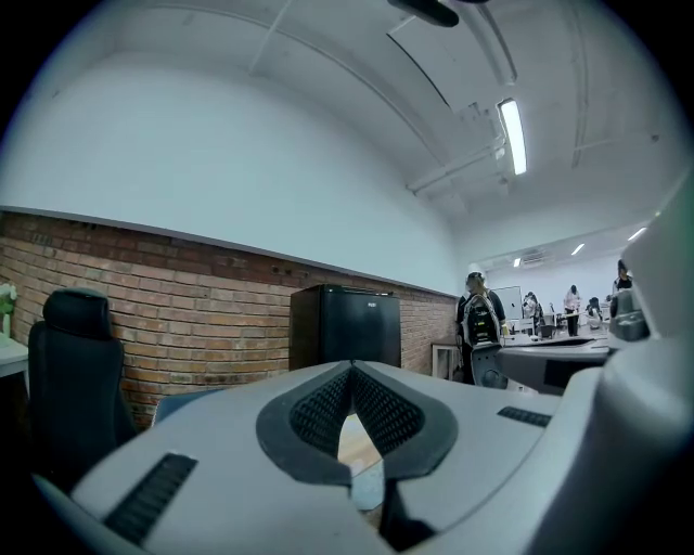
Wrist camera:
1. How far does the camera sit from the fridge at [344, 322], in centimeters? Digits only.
57.8
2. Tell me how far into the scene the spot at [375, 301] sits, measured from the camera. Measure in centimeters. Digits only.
68.5
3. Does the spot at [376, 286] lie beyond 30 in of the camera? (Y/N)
Y.
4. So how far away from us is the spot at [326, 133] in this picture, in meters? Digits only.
1.201
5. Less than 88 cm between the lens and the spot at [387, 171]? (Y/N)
N.
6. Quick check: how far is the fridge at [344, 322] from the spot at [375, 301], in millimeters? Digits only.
179
